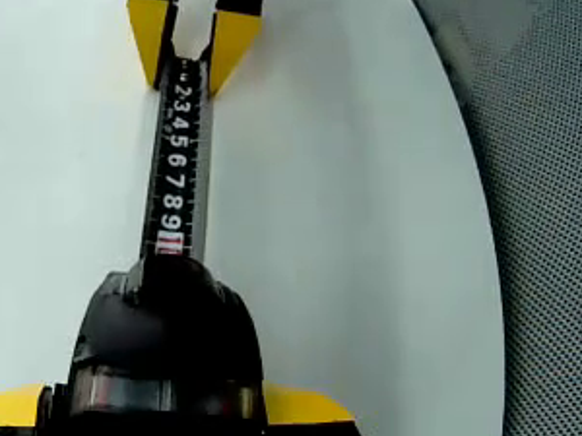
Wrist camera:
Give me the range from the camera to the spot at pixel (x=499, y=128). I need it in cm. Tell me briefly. That's 28.6 cm.
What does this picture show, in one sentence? A black tape measure sits on a white surface with its numbered black tape pulled out towards a pair of yellow and black gripper tips.
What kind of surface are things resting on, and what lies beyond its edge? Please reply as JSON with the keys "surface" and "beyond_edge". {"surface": "smooth white surface with a curved edge", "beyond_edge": "grey material with a fine dotted or mesh-like texture"}
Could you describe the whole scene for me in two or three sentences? A tape measure with a dark case lies on a smooth white surface with a curved edge, and its black tape with white numbers is extended up to two yellow and black tips at the top. More yellow parts show on either side of the case at the bottom. Along the right side, beyond the white surface, there is a grey material with a fine dotted or mesh-like texture.
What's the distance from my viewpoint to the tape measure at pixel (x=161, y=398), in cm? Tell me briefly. Close to 7.0 cm.
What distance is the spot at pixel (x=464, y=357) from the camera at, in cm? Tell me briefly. Depth: 20.0 cm.
